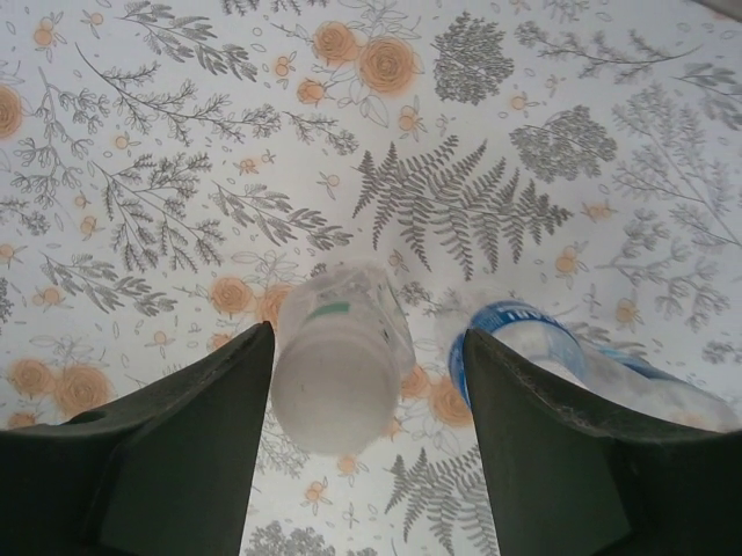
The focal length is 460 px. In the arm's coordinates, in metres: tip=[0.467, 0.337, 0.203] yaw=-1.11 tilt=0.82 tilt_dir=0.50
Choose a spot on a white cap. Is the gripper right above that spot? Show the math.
White cap: pixel (334, 395)
Where the gripper would land: (368, 333)
Error right in the image ≈ -0.011 m
Error up in the image ≈ -0.019 m
Image right, in the arm's axes = (cos(yaw), sin(yaw)) = (cos(-1.11), sin(-1.11)) = (0.445, -0.896)
Image up, in the arm's axes = (-sin(yaw), cos(yaw)) = (0.896, 0.445)
Move = error right · image right + error up · image up = -0.011 · (0.445, -0.896) + (-0.019) · (0.896, 0.445) = (-0.022, 0.001) m
New position = tip + move = (0.467, 0.337) + (-0.022, 0.001) = (0.445, 0.338) m
Distance to move = √((-0.022)² + 0.001²) = 0.022 m
Lined up (within 0.02 m)? 0.022 ≥ 0.02, so no
